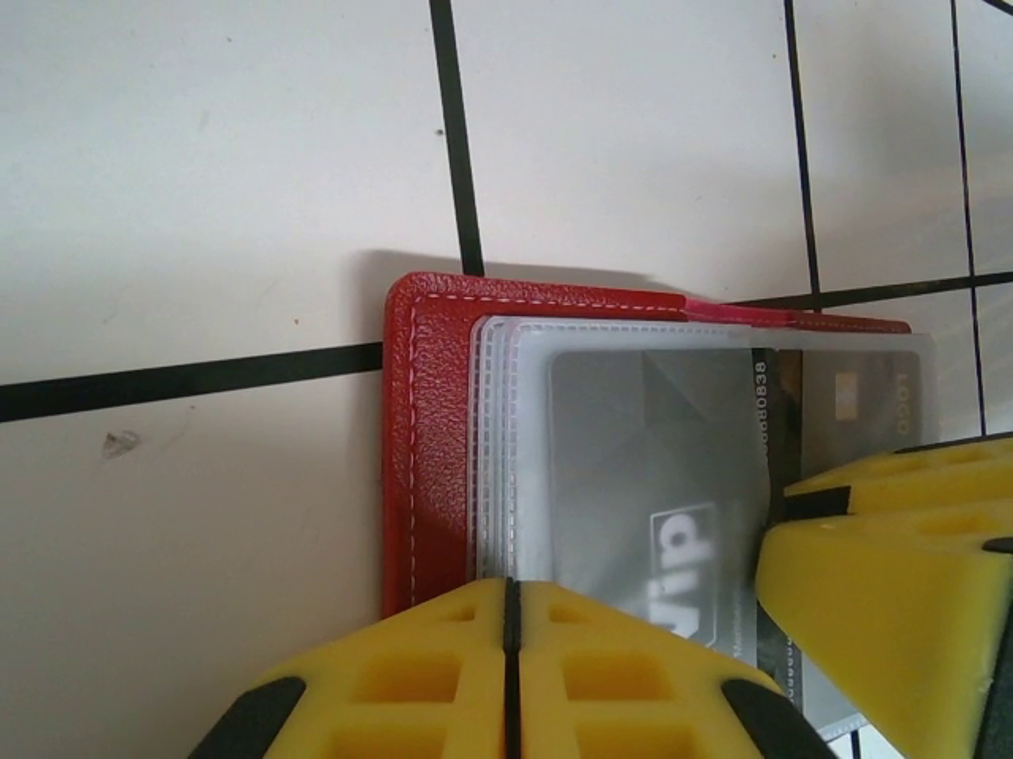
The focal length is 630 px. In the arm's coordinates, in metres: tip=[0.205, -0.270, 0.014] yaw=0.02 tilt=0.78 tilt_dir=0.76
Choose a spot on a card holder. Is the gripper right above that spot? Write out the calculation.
Card holder: pixel (424, 460)
Where the gripper would land: (484, 598)
Gap right in the image ~ -0.015 m
Gap up in the image ~ 0.023 m
Image right, in the arm's axes = (cos(yaw), sin(yaw)) = (cos(0.02), sin(0.02)) = (1.000, 0.020)
Image up, in the arm's axes = (-sin(yaw), cos(yaw)) = (-0.020, 1.000)
Move = gap right * image right + gap up * image up = -0.015 * (1.000, 0.020) + 0.023 * (-0.020, 1.000) = (-0.015, 0.023) m
New position = tip + move = (0.205, -0.270) + (-0.015, 0.023) = (0.190, -0.247) m
Distance to move = sqrt((-0.015)**2 + 0.023**2) = 0.027 m
Lined up (within 0.02 m)? 0.027 >= 0.02, so no
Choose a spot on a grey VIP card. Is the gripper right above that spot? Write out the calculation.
Grey VIP card: pixel (656, 473)
Where the gripper would land: (484, 598)
Gap right in the image ~ 0.027 m
Gap up in the image ~ 0.018 m
Image right, in the arm's axes = (cos(yaw), sin(yaw)) = (cos(0.02), sin(0.02)) = (1.000, 0.020)
Image up, in the arm's axes = (-sin(yaw), cos(yaw)) = (-0.020, 1.000)
Move = gap right * image right + gap up * image up = 0.027 * (1.000, 0.020) + 0.018 * (-0.020, 1.000) = (0.027, 0.019) m
New position = tip + move = (0.205, -0.270) + (0.027, 0.019) = (0.232, -0.251) m
Distance to move = sqrt(0.027**2 + 0.019**2) = 0.033 m
Lined up (within 0.02 m)? 0.033 >= 0.02, so no
